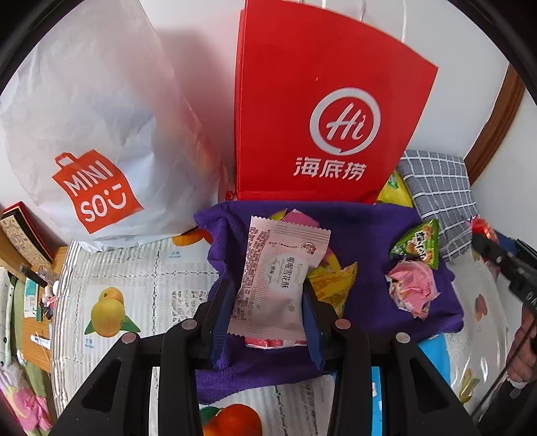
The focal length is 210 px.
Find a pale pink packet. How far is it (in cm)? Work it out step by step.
Position in the image: (282, 252)
Opposite edges: (267, 337), (291, 223)
Apparent size = √((291 − 267)² + (337 − 223)²) = 116 px
True size ≈ 7.1 cm
Depth = focal length × true size ÷ apparent size = 210 × 7.1 ÷ 116 = 12.9 cm
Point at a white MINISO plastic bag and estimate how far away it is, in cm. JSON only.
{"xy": [107, 149], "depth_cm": 12.0}
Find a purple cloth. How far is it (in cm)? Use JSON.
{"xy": [366, 232], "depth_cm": 29.3}
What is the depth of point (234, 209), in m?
0.253
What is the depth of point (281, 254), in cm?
12.1
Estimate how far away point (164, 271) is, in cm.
22.8
